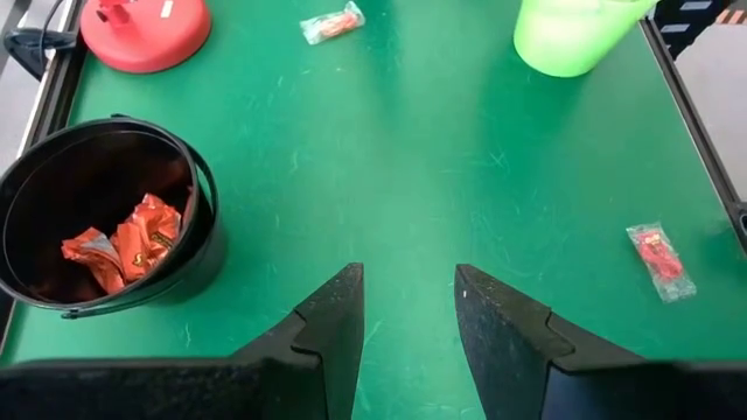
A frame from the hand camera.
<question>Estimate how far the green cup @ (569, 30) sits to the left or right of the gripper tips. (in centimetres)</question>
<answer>Something like 19.2 centimetres right.</answer>
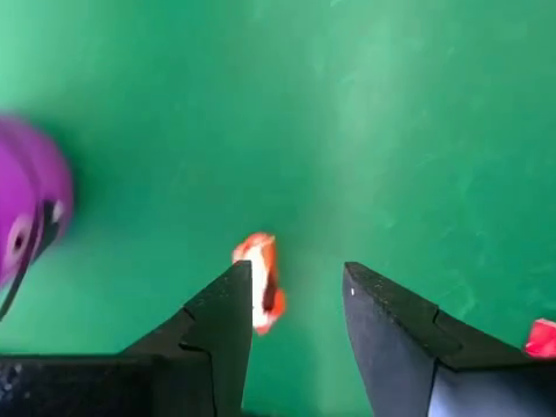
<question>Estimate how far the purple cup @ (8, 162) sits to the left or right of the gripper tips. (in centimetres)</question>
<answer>Something like 14.6 centimetres left.</answer>
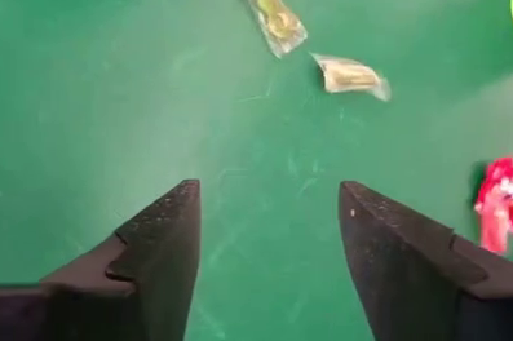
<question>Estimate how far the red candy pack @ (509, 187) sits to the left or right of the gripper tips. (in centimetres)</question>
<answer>Something like 27.1 centimetres right.</answer>
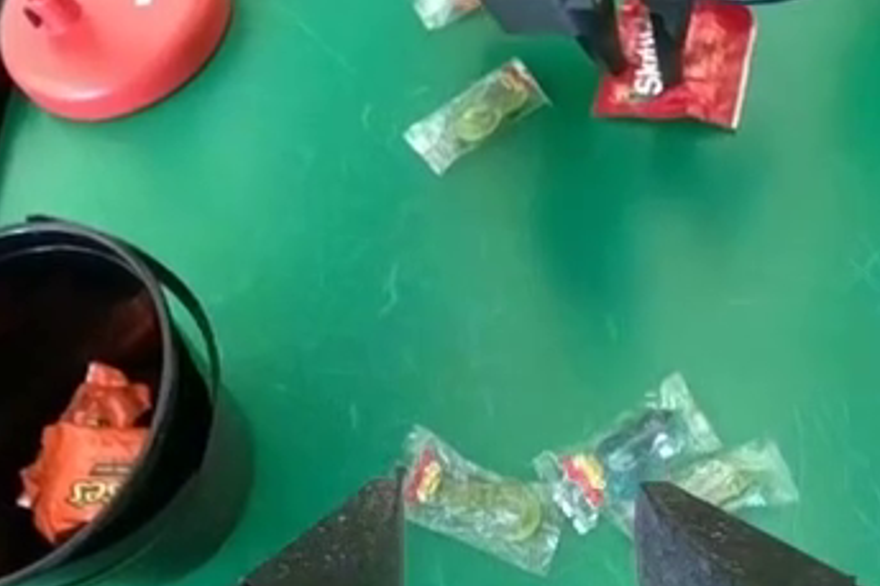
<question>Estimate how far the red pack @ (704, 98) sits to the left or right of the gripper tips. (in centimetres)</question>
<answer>Something like 11.7 centimetres right.</answer>
